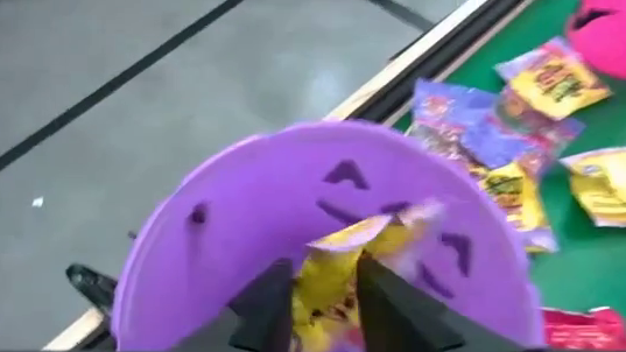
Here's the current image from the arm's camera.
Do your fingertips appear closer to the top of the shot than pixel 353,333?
Yes.
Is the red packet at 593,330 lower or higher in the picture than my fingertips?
Lower.
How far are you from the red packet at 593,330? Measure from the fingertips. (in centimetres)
24.2 centimetres.
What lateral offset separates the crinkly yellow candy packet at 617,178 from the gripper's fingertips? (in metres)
Right: 0.230 metres.
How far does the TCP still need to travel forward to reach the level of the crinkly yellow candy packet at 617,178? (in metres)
0.174 metres.
